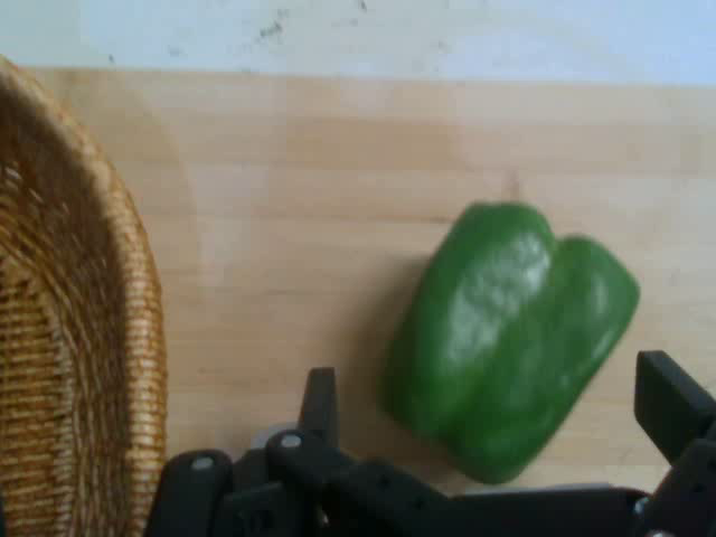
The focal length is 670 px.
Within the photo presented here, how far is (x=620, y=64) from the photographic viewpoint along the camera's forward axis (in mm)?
320

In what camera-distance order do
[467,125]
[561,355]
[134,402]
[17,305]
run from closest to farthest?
1. [134,402]
2. [561,355]
3. [17,305]
4. [467,125]

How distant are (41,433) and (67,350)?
0.030m

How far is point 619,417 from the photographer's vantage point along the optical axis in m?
0.260

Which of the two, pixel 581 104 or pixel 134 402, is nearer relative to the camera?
pixel 134 402

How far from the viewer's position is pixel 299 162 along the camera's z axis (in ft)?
0.966

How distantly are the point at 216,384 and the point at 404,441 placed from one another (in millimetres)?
74

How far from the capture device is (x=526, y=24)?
0.326 meters

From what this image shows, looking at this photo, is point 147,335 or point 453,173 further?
point 453,173

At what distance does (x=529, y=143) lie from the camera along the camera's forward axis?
302 millimetres

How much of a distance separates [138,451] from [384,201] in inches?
6.09

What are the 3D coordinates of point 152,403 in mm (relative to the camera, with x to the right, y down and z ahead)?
(-53, 35, 177)

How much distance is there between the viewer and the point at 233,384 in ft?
0.845

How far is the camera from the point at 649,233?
289mm

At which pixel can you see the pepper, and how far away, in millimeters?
(509, 337), 210 millimeters

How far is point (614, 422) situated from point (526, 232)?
91mm

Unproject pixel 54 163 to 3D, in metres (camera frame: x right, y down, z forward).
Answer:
(-0.100, -0.034, 0.224)

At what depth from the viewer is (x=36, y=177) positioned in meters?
0.243
